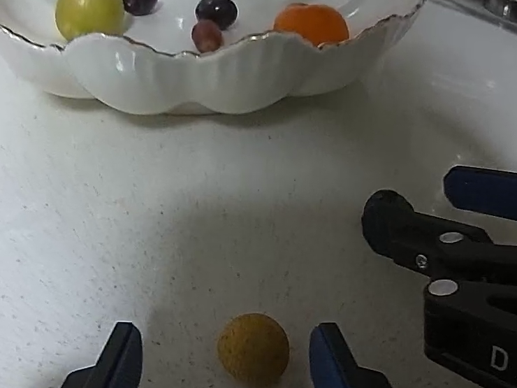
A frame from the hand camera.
Prompt: Is the white scalloped bowl @ 150,68's pixel x-coordinate greater than half the image width?
Response: no

Prompt: The white scalloped bowl @ 150,68 should sit in the middle of the final image. Trimming is not allowed, only adding canvas: which side, right or left?
Response: left

